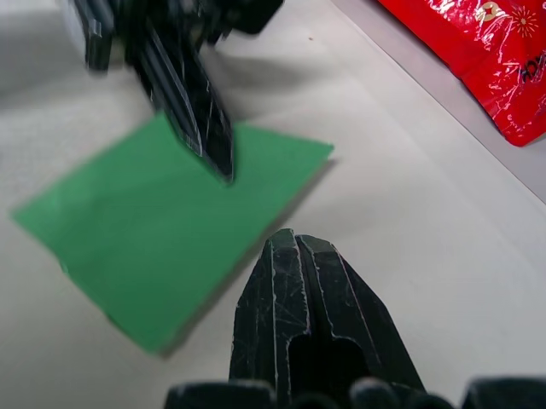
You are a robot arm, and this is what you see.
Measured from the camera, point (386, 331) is 6.2 cm away.
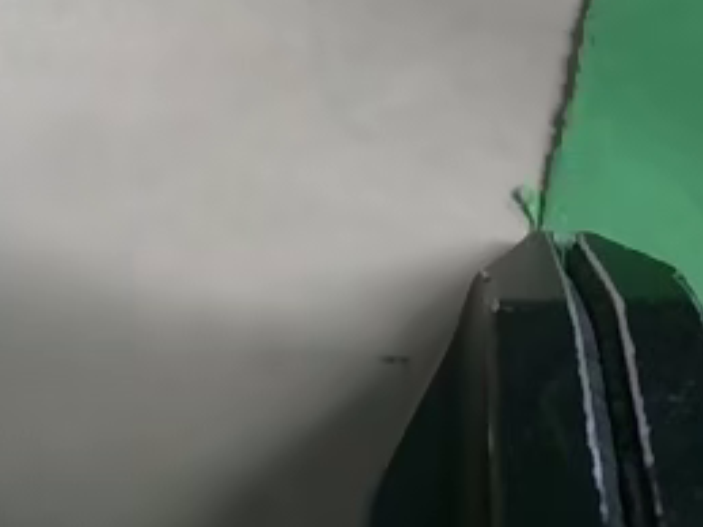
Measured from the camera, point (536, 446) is 6.2 cm away.
